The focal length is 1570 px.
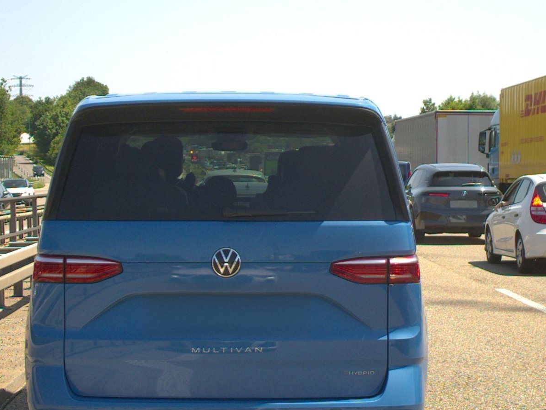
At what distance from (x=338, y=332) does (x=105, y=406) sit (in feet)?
3.56

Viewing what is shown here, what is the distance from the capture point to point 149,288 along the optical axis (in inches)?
274

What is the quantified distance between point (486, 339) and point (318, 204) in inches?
291

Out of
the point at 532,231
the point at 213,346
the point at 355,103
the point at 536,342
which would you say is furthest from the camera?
the point at 532,231

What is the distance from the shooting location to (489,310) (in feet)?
56.2

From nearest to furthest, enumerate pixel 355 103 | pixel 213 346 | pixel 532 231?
1. pixel 213 346
2. pixel 355 103
3. pixel 532 231

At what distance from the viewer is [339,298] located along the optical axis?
6.99m

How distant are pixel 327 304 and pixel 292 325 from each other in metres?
0.18

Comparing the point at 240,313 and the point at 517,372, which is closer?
the point at 240,313

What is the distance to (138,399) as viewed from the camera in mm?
6995

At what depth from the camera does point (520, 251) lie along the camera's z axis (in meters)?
24.5

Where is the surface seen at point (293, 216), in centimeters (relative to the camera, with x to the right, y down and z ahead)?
(9, 5, 715)

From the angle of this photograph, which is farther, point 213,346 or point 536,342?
point 536,342

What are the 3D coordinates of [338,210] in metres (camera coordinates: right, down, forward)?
(0.29, 0.03, 7.02)

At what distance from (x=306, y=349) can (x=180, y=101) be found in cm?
134

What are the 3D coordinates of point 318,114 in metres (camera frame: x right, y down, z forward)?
(0.20, -0.40, 6.97)

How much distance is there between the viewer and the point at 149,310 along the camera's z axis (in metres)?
7.01

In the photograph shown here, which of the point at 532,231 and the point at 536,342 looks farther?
the point at 532,231

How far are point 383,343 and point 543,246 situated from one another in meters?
16.2

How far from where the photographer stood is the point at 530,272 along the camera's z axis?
23.7 m

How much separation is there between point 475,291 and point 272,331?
13014 millimetres

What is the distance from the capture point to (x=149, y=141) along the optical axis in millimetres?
7037

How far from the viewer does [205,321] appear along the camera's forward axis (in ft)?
22.9
